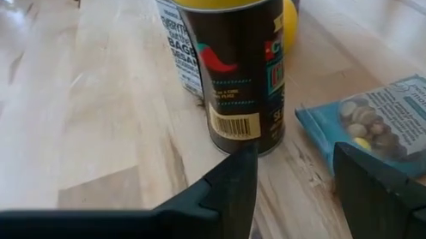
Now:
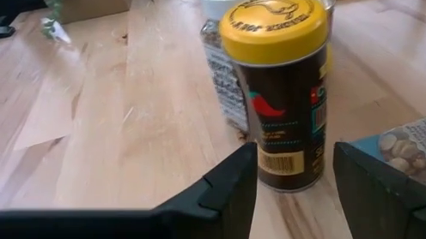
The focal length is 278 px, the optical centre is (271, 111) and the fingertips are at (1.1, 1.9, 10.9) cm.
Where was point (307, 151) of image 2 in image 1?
[263, 113]
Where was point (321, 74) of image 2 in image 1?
[276, 28]
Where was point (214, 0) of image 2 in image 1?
out of view
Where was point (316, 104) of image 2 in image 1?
[271, 60]
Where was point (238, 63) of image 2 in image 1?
[183, 9]
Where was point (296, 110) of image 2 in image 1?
[249, 66]
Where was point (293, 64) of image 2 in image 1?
[243, 10]
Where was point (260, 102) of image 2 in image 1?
[210, 55]
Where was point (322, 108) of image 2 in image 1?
[279, 67]
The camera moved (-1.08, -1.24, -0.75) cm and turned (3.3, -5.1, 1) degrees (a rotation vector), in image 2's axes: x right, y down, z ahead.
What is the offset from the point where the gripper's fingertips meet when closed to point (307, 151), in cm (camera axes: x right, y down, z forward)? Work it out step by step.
Match in image 1: (263, 113)
Lens distortion: small
With the camera's turn undone = (263, 113) rotated by (-3.3, 5.1, -1) degrees = (288, 129)
Shift in y = 129 − 151 = -22 px
Pixels from centre = 129 − 111 = 18 px
Depth = (focal length × move down − pixels from centre × move ahead) ÷ shift = (278 × (-1.24) − 18 × (-0.75)) ÷ (-22) = (-344.72 − (-13.5)) ÷ (-22) = -331.22 ÷ (-22) = 15.1 cm
Right of the camera = (x − centre x) × depth ÷ focal length = (307 − 271) × 15.1 ÷ 278 = 2.0 cm
Down from the camera = (y − centre y) × depth ÷ focal length = (151 − 111) × 15.1 ÷ 278 = 2.2 cm
From the fingertips = (right, down, depth) − fingertips = (2.0, 2.2, 15.1) − (1.1, 1.9, 10.9) = (0.9, 0.3, 4.2) cm
Between the fingers? no
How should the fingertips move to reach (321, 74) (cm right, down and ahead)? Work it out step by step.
Match in image 1: (276, 28)
Lens distortion: small
With the camera's turn undone = (276, 28) rotated by (-3.3, 5.1, -1) degrees = (299, 44)
Shift in y = 44 − 74 = -30 px
Pixels from centre = 44 − 111 = -67 px
Depth = (focal length × move down − pixels from centre × move ahead) ÷ shift = (278 × (-1.24) − (-67) × (-0.75)) ÷ (-30) = (-344.72 − 50.25) ÷ (-30) = -394.97 ÷ (-30) = 13.2 cm
Right of the camera = (x − centre x) × depth ÷ focal length = (321 − 271) × 13.2 ÷ 278 = 2.4 cm
Down from the camera = (y − centre y) × depth ÷ focal length = (74 − 111) × 13.2 ÷ 278 = -1.8 cm
From the fingertips = (right, down, depth) − fingertips = (2.4, -1.8, 13.2) − (1.1, 1.9, 10.9) = (1.3, -3.7, 2.3) cm
Between the fingers? no
